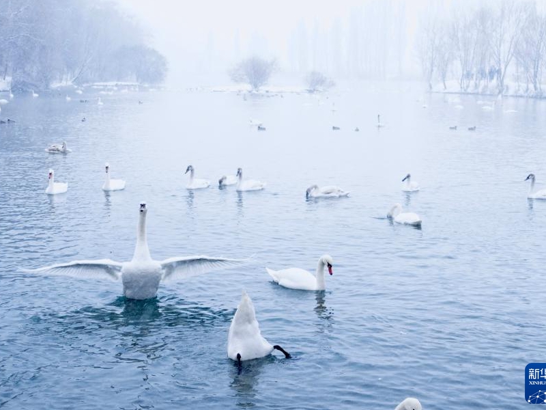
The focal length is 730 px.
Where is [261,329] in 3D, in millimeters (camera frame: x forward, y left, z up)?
(15107, 247, -2562)

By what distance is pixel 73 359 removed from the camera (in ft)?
44.4

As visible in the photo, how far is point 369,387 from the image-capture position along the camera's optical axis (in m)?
12.5

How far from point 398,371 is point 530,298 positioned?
18.3 ft

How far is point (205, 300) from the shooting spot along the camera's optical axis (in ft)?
55.8

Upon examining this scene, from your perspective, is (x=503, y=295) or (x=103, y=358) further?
(x=503, y=295)

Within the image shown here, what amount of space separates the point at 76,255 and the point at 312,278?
709 cm

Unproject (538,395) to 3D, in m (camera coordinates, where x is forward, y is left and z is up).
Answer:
(12.27, -4.44, -3.18)

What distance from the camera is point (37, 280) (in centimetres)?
1825

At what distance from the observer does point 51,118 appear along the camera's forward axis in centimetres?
6605

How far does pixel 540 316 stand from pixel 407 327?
10.3 feet

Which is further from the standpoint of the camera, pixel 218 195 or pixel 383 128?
pixel 383 128

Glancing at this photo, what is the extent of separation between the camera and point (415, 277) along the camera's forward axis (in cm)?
1889

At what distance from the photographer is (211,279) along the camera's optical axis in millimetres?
18695

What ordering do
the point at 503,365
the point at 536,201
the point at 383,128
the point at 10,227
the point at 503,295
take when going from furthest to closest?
the point at 383,128 > the point at 536,201 > the point at 10,227 > the point at 503,295 > the point at 503,365

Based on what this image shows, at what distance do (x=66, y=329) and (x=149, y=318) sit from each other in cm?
175

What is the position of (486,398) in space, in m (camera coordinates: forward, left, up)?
(12.23, -3.56, -3.21)

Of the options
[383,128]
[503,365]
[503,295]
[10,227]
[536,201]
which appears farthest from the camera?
[383,128]

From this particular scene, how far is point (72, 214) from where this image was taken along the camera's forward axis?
25992 mm

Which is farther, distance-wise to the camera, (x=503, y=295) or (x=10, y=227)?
(x=10, y=227)

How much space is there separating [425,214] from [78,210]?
12772 millimetres

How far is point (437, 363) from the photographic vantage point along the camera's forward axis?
44.3ft

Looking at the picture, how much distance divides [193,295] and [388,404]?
6703mm
